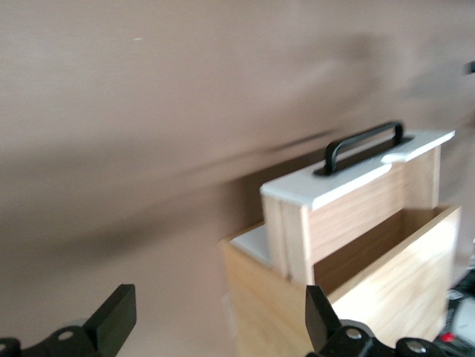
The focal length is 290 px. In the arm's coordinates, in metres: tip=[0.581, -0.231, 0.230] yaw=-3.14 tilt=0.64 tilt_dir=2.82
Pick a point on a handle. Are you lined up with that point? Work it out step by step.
Handle: at (332, 150)
Spot straight below the gripper: (119, 190)
Gap right in the picture ≈ 0.219 m
Gap up in the picture ≈ 0.043 m
Picture right, in the arm's axes = (cos(yaw), sin(yaw)) = (cos(-3.14), sin(-3.14)) = (-1.000, -0.002)
Picture up, in the arm's axes = (-sin(yaw), cos(yaw)) = (0.002, -1.000)
Move = gap right × picture right + gap up × picture up = 0.219 × (-1.000, -0.002) + 0.043 × (0.002, -1.000) = (-0.219, -0.043) m
Target = tip + move = (0.581, -0.231) + (-0.219, -0.043) = (0.362, -0.274) m
Length of the move = √((-0.219)² + (-0.043)²) = 0.223 m
Lined up (within 0.02 m)? 0.223 ≥ 0.02, so no
